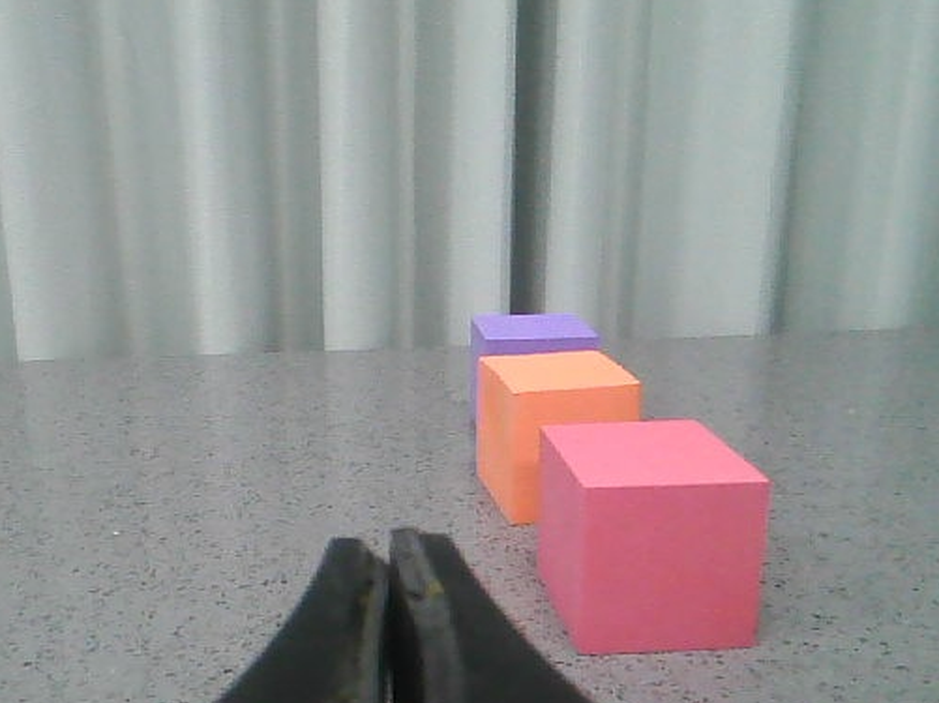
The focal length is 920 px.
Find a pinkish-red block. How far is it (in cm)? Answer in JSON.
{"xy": [653, 523], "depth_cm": 29.4}
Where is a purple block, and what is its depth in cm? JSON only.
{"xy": [499, 334], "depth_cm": 49.5}
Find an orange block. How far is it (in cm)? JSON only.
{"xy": [531, 392], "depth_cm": 38.9}
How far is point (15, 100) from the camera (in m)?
0.648
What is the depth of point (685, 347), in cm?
69.8
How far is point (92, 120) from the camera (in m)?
0.673
